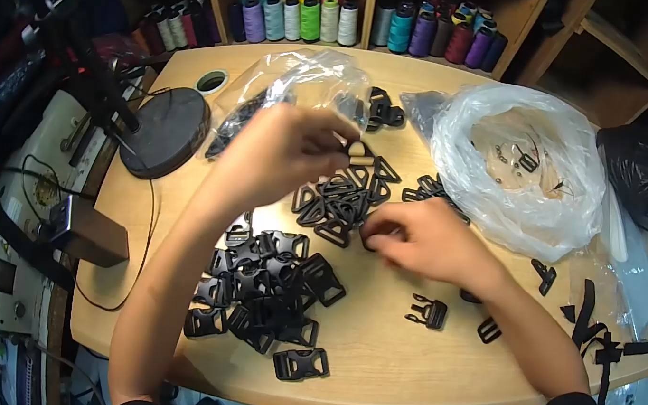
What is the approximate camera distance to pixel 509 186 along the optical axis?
1.267 ft

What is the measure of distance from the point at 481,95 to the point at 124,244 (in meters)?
0.548

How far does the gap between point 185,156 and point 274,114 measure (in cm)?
25.6

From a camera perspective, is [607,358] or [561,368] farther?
[607,358]

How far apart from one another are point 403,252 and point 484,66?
2.084ft

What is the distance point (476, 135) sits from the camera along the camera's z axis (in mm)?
419

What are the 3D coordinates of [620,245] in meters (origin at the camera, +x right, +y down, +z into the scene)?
(0.522, 0.051, 0.313)

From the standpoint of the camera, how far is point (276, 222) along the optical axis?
36.8cm

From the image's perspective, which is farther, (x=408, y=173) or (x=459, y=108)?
(x=408, y=173)

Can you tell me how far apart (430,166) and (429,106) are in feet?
0.351

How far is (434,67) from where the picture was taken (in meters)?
0.482

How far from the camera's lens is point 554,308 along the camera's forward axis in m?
0.306

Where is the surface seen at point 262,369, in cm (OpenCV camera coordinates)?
(-7.8, 19.0, 29.6)

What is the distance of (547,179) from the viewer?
1.269 ft

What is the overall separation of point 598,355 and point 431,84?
0.565 m

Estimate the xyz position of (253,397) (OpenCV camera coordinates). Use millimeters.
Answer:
(-92, 224, 284)

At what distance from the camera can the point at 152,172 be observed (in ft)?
1.264

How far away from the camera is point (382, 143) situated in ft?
1.380

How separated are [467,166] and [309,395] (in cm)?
35.1

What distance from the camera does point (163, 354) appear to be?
0.219 meters
